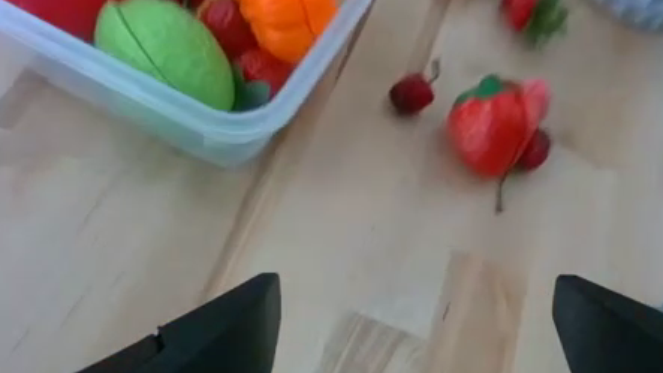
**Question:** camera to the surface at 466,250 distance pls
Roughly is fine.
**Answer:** 243 millimeters

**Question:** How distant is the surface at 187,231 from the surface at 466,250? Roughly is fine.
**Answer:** 135 millimeters

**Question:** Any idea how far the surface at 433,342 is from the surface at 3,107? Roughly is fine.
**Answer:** 220 millimeters

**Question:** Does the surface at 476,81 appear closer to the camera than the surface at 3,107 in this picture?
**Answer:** no

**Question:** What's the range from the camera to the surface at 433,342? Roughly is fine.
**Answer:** 220 millimeters

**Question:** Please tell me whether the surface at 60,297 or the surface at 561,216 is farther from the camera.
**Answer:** the surface at 561,216

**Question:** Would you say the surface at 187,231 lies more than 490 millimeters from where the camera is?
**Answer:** no

